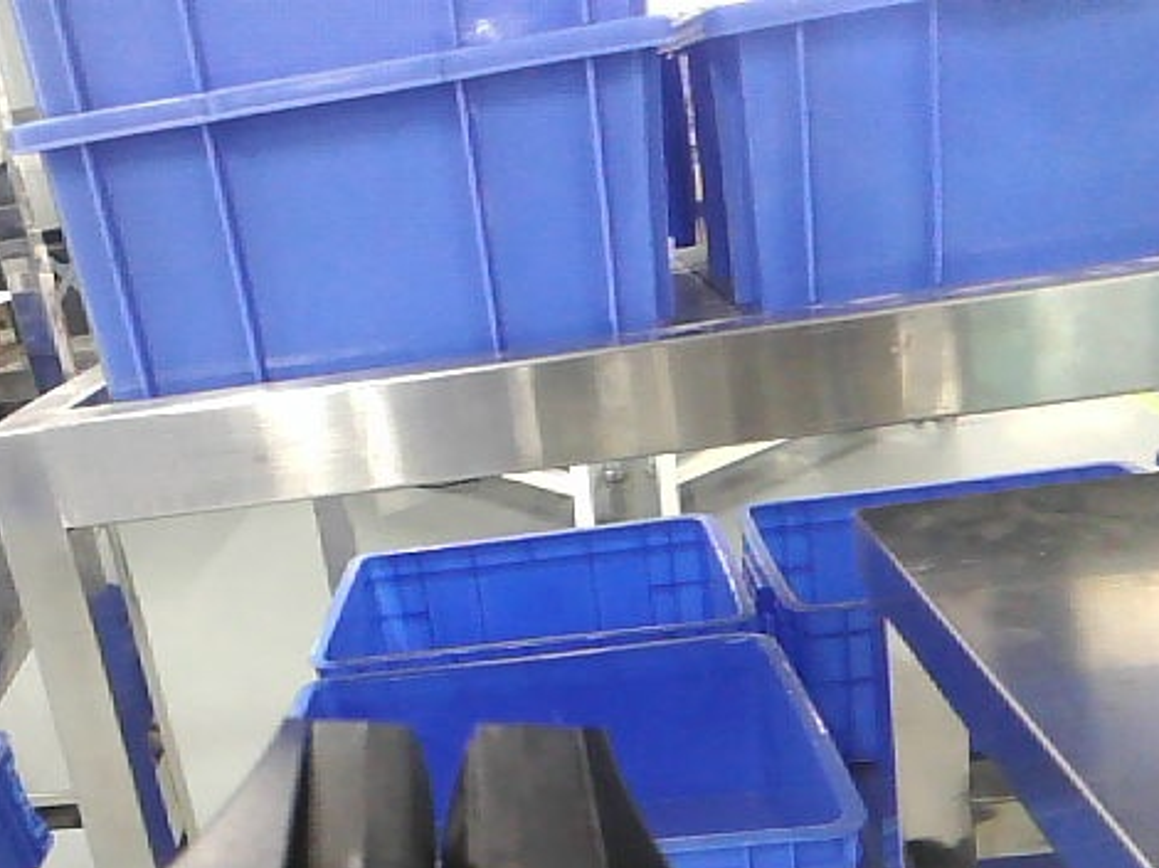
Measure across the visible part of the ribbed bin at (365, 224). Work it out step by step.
Physical span: about 31.6 cm
Endpoints: (83, 273), (664, 173)
Apparent span = sqrt((664 - 83)^2 + (273 - 173)^2) = 590 px
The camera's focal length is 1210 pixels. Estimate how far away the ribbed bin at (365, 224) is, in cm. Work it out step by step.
Distance = focal length * physical span / apparent span = 1210 * 31.6 / 590 = 64.8 cm
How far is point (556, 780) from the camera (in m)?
0.10
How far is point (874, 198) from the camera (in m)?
0.64
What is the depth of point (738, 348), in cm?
59.4
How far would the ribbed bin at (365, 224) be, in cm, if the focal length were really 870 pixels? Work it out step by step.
Distance = focal length * physical span / apparent span = 870 * 31.6 / 590 = 46.6 cm
